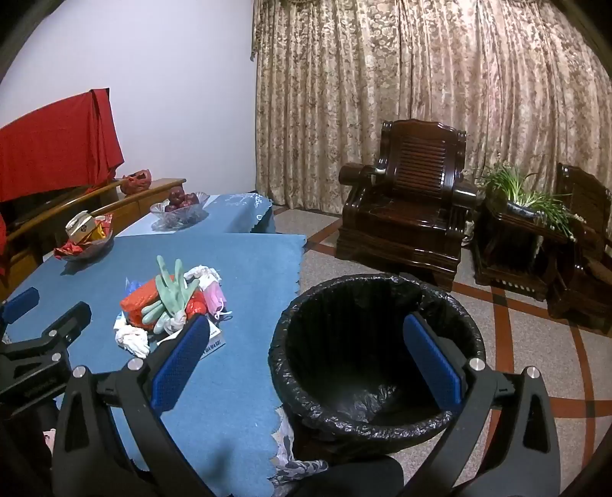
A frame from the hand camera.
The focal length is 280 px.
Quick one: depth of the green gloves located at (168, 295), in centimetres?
37.9 centimetres
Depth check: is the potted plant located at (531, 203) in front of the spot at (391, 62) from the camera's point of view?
yes
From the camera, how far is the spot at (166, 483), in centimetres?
3.5 centimetres
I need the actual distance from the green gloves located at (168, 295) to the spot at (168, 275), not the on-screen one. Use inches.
1.5 inches
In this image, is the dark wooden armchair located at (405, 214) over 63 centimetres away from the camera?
yes
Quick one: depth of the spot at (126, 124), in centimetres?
142.9 centimetres
